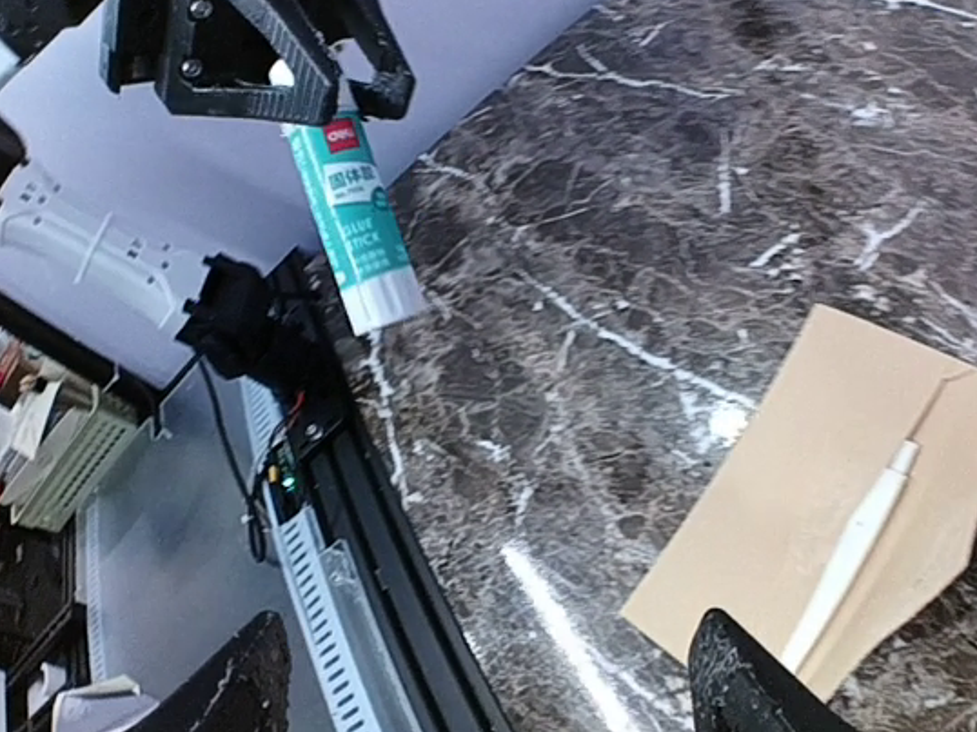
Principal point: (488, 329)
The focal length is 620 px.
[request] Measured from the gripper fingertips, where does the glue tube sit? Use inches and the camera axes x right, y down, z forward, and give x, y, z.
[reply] (-1.5, -3.3, 3.1)
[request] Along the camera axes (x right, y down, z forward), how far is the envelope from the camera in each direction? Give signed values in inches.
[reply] (8.1, 1.3, 12.1)
